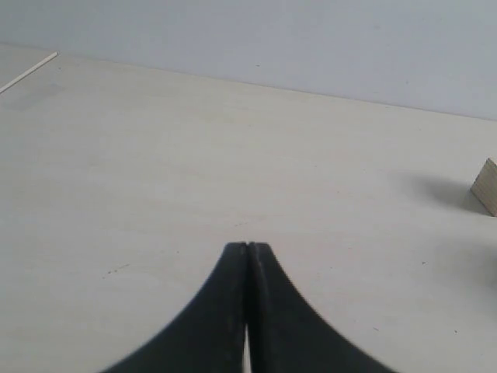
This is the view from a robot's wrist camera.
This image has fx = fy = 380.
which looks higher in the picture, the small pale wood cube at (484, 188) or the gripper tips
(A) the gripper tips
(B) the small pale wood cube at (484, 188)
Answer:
(B) the small pale wood cube at (484, 188)
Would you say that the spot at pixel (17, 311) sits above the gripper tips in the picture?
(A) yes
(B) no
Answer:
(B) no
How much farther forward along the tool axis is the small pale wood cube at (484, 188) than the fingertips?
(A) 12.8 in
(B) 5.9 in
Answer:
(A) 12.8 in
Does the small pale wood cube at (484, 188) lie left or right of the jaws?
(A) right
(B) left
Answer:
(A) right
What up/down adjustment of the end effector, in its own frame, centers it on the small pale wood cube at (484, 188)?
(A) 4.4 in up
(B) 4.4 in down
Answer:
(B) 4.4 in down
